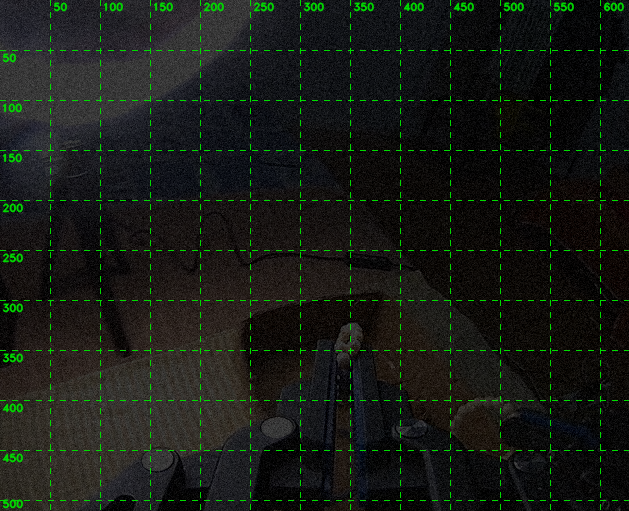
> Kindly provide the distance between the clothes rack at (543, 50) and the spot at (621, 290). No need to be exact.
1.4 metres
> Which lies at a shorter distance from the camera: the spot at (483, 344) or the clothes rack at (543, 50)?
the spot at (483, 344)
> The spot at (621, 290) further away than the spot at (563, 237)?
no
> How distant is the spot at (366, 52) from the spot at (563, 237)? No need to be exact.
1.3 metres
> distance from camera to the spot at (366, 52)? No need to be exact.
1.7 metres
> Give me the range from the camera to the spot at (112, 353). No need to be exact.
0.3 metres
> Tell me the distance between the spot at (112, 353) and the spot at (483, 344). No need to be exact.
0.5 metres
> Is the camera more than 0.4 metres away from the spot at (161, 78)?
no
